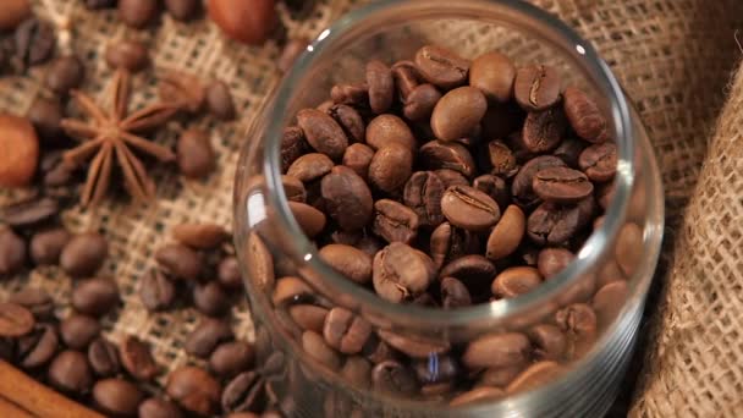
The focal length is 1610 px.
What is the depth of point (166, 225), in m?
0.349
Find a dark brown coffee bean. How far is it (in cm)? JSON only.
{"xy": [497, 351], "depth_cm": 26.6}
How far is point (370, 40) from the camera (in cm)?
29.8
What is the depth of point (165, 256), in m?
0.336
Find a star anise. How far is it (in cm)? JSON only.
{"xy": [115, 142], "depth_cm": 34.8}
